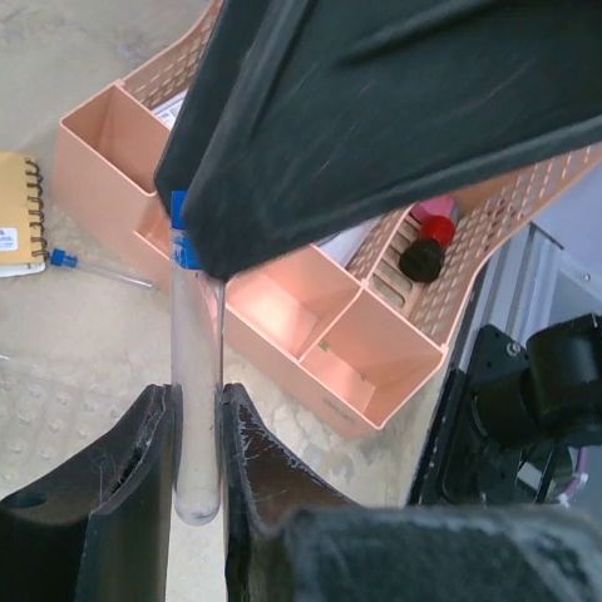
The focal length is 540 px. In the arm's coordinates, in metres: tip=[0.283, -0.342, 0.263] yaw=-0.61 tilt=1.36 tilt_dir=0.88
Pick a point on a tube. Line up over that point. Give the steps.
Tube: pixel (197, 365)
Where the gripper would land: (199, 397)
Error right in the image ≈ -0.009 m
Error up in the image ≈ -0.001 m
Image right, in the arm's axes = (cos(yaw), sin(yaw)) = (cos(-0.61), sin(-0.61)) = (0.820, -0.573)
Image up, in the arm's axes = (-sin(yaw), cos(yaw)) = (0.573, 0.820)
Move = error right × image right + error up × image up = -0.009 × (0.820, -0.573) + (-0.001) × (0.573, 0.820) = (-0.008, 0.004) m
Target = tip + move = (0.283, -0.342) + (-0.008, 0.004) = (0.275, -0.338) m
Distance to move = √((-0.008)² + 0.004²) = 0.009 m
Lined up to begin with (within 0.02 m)? 0.009 < 0.02, so yes
